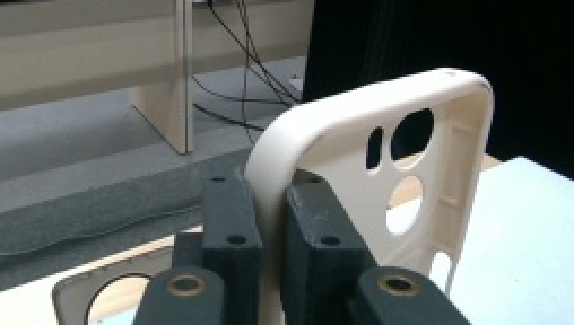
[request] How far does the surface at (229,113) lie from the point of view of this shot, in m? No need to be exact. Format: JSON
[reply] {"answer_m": 2.3}
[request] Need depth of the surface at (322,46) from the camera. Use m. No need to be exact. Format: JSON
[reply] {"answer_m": 1.6}
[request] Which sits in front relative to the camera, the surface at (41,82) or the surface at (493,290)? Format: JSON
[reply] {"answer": "surface at (493,290)"}
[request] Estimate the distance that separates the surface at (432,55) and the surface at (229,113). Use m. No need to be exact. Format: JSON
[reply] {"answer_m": 1.0}
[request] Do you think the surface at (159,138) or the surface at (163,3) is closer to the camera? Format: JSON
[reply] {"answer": "surface at (163,3)"}
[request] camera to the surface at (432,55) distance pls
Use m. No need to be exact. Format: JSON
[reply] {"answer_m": 1.5}
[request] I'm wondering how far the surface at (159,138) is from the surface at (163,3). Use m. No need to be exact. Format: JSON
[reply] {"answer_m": 0.6}
